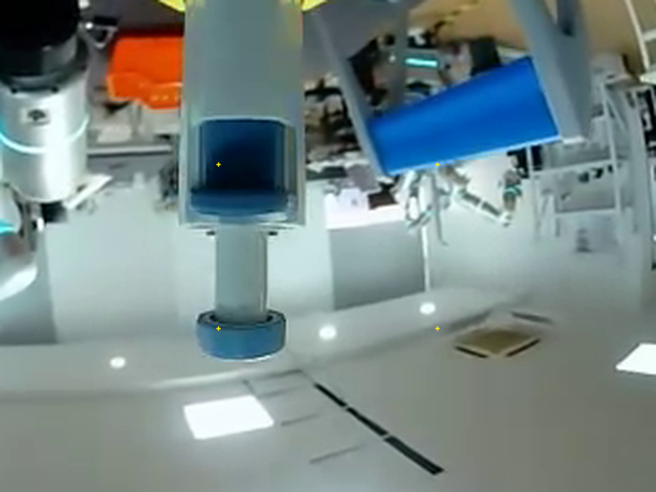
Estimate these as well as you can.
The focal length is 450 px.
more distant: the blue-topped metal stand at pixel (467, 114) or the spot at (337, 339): The spot at (337, 339)
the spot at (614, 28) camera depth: 8.7 ft
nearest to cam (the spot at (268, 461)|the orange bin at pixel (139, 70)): The orange bin at pixel (139, 70)
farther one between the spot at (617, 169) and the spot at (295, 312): The spot at (295, 312)
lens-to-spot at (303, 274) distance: 19.8 ft
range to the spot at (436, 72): 9.4 ft
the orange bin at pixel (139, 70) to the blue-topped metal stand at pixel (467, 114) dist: 1.6 ft
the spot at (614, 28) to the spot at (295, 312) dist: 16.4 ft
